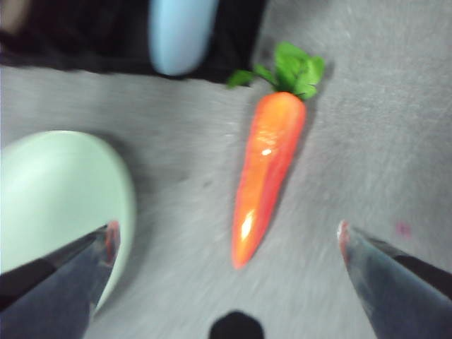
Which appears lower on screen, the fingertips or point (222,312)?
Point (222,312).

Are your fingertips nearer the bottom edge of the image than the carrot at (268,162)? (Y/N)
Y.

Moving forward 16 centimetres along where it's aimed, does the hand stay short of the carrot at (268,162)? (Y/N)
N.

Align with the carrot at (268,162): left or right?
right

